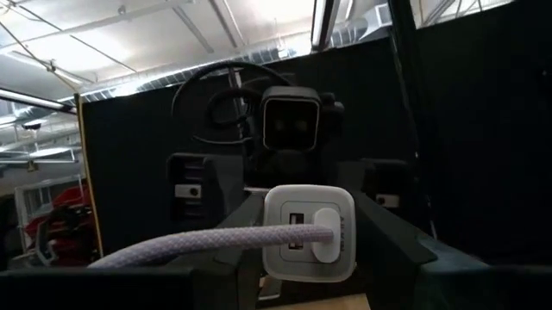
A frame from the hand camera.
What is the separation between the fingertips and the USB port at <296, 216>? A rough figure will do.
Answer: roughly 0.02 m
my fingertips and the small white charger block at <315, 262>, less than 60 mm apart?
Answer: yes
